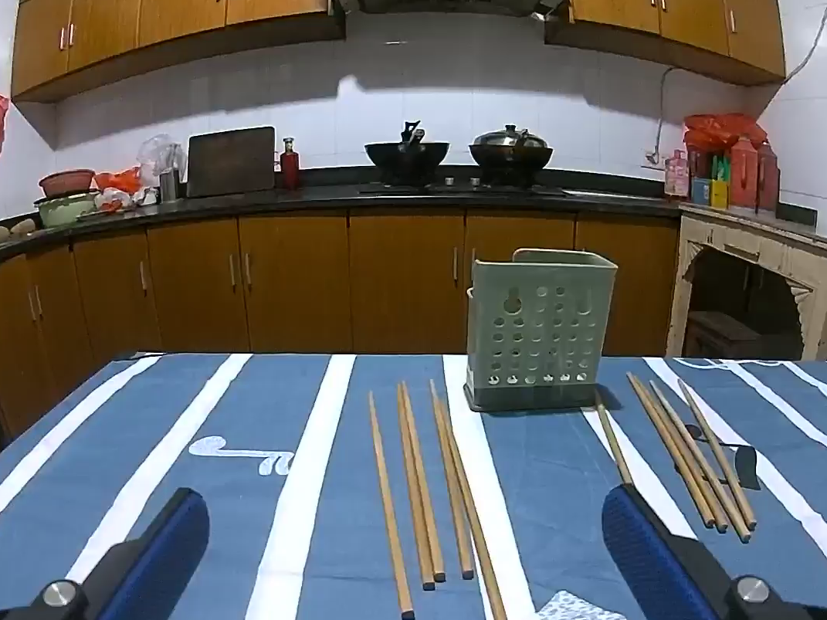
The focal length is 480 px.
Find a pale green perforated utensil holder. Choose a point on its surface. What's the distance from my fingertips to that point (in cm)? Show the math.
Where the fingertips would meet: at (407, 484), depth ≈ 13.1 cm
Pale green perforated utensil holder: at (536, 322), depth ≈ 42.1 cm
Forward = object depth - fingertip depth = 42.1 - 13.1 = 29.0 cm
Right of the fingertips ≈ 11.6 cm
Down from the fingertips ≈ -7.0 cm
Distance = √(forward² + right² + down²) = √(29.0² + 11.6² + (-7.0)²) = 32.0 cm
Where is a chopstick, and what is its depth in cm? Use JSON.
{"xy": [720, 455], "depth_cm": 35.4}
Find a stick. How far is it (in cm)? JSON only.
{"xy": [386, 496], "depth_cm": 33.1}
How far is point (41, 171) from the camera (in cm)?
181.1
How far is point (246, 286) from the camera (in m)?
1.588
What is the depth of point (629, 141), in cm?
188.1
